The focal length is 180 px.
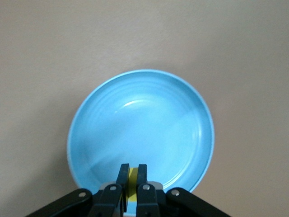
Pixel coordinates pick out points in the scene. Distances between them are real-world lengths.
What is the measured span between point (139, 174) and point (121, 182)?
17 millimetres

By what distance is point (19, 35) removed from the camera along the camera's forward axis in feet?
0.67

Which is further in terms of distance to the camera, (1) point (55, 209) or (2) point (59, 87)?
(2) point (59, 87)

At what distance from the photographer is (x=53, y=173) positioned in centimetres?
22.8

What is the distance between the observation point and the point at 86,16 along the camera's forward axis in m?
0.22

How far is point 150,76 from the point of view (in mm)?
227

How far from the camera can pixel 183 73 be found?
254 mm

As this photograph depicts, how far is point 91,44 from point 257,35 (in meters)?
0.26

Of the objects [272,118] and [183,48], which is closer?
[183,48]

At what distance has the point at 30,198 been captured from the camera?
0.23 metres

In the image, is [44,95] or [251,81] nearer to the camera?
[44,95]

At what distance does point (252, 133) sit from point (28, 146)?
1.102 ft

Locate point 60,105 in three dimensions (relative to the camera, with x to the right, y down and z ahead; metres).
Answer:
(-0.108, -0.005, 0.222)

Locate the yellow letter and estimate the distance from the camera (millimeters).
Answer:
(132, 185), 137 millimeters

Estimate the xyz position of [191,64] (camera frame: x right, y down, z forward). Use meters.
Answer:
(0.068, -0.065, 0.256)

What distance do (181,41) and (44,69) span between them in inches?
7.32

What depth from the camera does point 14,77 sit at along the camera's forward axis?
0.680 ft

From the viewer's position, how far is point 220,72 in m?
0.27
